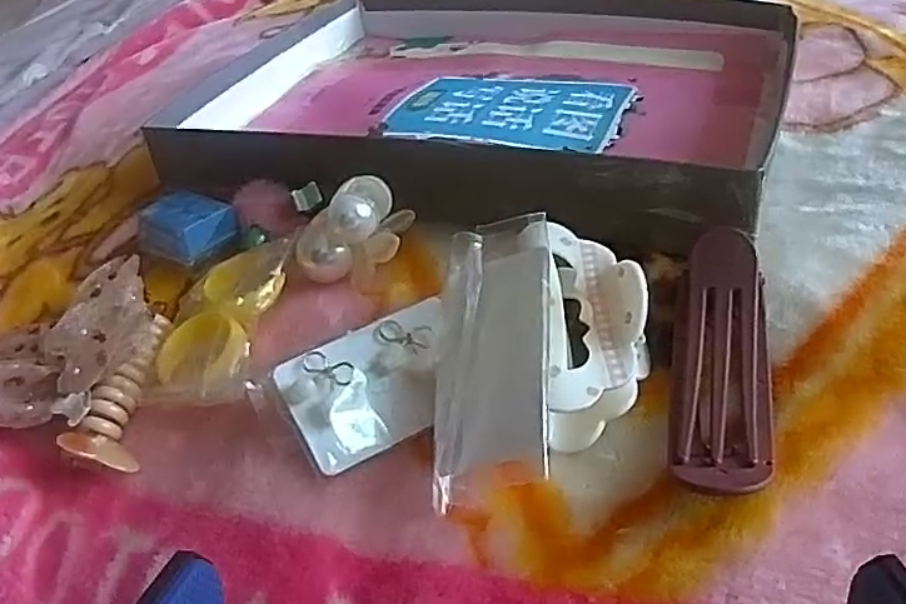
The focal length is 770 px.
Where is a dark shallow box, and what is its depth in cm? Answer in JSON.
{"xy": [494, 174], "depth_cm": 29.3}
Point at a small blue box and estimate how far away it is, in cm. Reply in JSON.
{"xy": [188, 224], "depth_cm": 30.5}
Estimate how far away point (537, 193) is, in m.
0.293
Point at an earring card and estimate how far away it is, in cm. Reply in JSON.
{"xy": [357, 393], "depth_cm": 23.9}
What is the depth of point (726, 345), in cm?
24.7
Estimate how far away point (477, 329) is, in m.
0.235
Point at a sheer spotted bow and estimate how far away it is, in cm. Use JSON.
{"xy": [69, 349], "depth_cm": 23.3}
